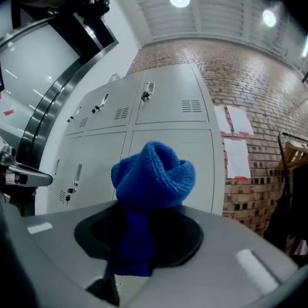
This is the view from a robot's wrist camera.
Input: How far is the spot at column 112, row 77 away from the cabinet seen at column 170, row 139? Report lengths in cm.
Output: 79.0 centimetres
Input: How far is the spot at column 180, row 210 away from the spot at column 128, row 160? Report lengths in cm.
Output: 6.4 centimetres
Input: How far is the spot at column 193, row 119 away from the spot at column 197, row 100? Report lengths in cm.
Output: 9.7 centimetres
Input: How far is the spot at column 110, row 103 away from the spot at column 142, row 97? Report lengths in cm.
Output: 22.8 centimetres
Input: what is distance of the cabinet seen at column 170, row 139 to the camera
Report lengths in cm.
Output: 28.6 centimetres
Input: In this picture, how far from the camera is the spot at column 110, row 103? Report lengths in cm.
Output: 43.5 centimetres
